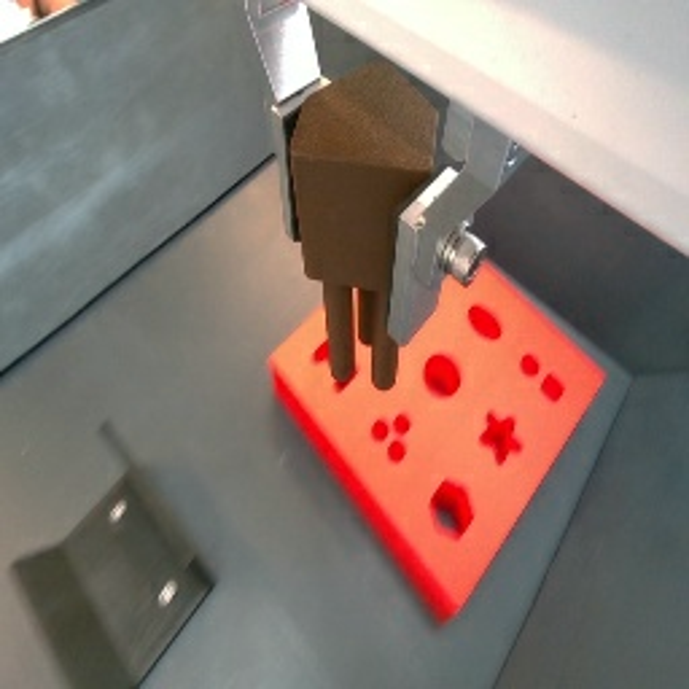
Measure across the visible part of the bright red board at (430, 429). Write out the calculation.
True size ≈ 24.6 cm
Edge pixels: (348, 489), (564, 333)
Apparent size = √((564 − 348)² + (489 − 333)²) = 266 px
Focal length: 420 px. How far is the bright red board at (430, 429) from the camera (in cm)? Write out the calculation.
Depth = focal length × true size ÷ apparent size = 420 × 24.6 ÷ 266 = 38.8 cm
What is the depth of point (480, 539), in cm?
33.5
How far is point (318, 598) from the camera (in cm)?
36.0
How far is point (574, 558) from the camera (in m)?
0.361
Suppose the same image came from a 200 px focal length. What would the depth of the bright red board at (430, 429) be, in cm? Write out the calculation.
Depth = focal length × true size ÷ apparent size = 200 × 24.6 ÷ 266 = 18.5 cm
